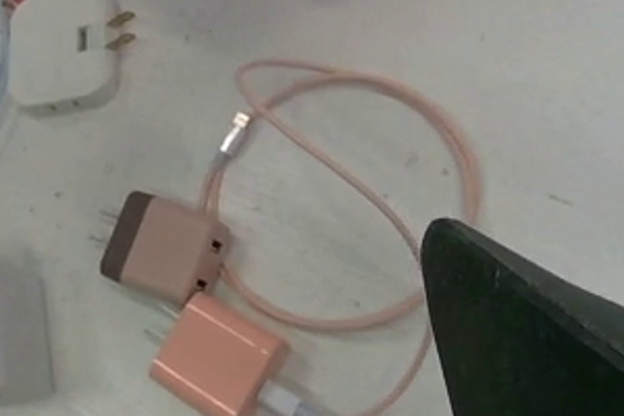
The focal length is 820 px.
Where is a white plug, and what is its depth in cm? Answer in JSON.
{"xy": [61, 46], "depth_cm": 41.5}
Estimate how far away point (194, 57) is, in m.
0.408
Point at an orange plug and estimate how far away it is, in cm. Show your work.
Location: (219, 362)
Endpoints: (170, 335), (261, 389)
Size in pixels = √((261 − 170)² + (389 − 335)²) = 106 px
Physical size ≈ 4.3 cm
Depth = focal length × physical size ÷ size in pixels = 820 × 4.3 ÷ 106 = 33.3 cm
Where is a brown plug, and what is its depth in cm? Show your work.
Location: (165, 246)
Endpoints: (113, 228), (222, 269)
Size in pixels = √((222 − 113)² + (269 − 228)²) = 116 px
Physical size ≈ 5.1 cm
Depth = focal length × physical size ÷ size in pixels = 820 × 5.1 ÷ 116 = 36.1 cm
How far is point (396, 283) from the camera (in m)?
0.342
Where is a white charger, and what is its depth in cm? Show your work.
Location: (11, 338)
Endpoints: (9, 250), (9, 404)
Size in pixels = 404 − 250 = 154 px
Physical size ≈ 7.4 cm
Depth = focal length × physical size ÷ size in pixels = 820 × 7.4 ÷ 154 = 39.4 cm
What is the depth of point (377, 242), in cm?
35.0
